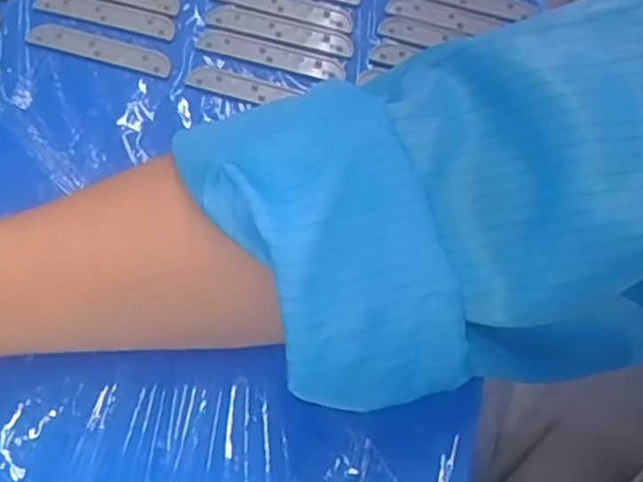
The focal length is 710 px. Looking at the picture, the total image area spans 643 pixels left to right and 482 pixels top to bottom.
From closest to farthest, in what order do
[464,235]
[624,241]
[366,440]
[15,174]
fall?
1. [624,241]
2. [464,235]
3. [366,440]
4. [15,174]

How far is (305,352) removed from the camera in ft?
0.737

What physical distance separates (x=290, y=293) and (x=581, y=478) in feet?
1.040

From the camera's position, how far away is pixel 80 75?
1.156 feet

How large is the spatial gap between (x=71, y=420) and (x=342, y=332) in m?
0.120

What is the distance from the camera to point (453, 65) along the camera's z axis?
0.258 metres

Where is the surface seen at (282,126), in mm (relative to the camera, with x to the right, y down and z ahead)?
(-14, -40, 250)

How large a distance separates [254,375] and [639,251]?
5.56 inches

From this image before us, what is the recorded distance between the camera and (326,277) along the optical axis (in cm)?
22.3

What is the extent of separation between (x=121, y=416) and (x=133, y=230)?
0.081 m

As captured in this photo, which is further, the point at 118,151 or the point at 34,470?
the point at 118,151

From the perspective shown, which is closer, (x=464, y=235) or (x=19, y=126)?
(x=464, y=235)

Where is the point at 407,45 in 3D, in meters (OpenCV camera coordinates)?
(0.044, -0.101, 0.375)

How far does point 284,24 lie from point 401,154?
0.163 metres

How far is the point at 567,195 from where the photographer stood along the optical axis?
23.0 centimetres

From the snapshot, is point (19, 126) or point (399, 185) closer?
point (399, 185)

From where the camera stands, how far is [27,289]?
238mm

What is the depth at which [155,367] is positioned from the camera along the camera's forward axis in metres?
0.277

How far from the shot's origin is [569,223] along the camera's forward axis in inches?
9.07

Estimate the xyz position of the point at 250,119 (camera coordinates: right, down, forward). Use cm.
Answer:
(-2.5, -4.4, 25.5)

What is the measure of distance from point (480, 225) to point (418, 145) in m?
0.034

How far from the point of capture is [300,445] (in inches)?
10.84

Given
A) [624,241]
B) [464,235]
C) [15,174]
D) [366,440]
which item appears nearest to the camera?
[624,241]
